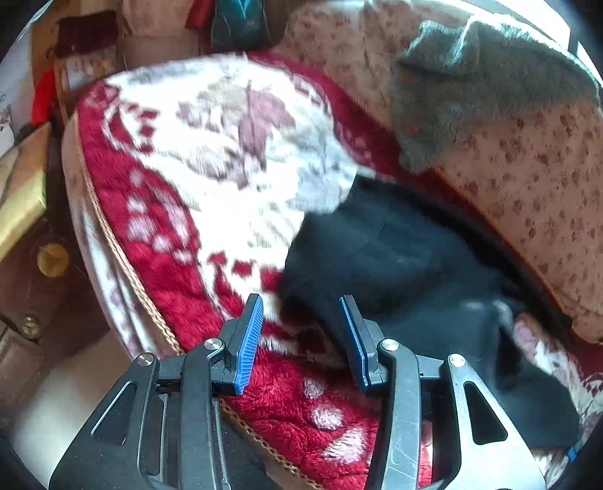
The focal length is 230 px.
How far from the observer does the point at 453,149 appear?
343 millimetres

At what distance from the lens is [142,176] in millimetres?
191

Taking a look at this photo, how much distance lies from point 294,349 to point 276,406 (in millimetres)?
45

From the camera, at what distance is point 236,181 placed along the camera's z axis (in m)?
0.265

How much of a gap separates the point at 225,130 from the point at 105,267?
209 millimetres

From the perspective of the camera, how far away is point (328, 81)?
405mm

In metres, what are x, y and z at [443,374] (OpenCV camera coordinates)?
(0.053, 0.047, 0.063)

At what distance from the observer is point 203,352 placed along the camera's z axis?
2.86 inches

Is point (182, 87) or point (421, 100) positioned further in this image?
point (421, 100)

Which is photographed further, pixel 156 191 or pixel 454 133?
pixel 454 133

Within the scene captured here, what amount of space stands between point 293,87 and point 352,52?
0.236m

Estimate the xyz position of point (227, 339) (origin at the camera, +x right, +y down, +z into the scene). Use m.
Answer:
(-0.028, 0.036, 0.083)

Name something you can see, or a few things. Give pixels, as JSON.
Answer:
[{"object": "floral back cushion", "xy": [528, 181]}, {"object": "black knit pants", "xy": [395, 264]}, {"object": "grey fuzzy garment", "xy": [490, 86]}]

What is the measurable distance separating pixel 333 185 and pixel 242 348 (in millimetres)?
280

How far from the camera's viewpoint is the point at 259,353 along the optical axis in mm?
153

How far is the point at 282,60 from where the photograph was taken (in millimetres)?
412

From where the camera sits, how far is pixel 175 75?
0.267 meters

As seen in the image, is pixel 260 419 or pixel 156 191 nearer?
pixel 260 419
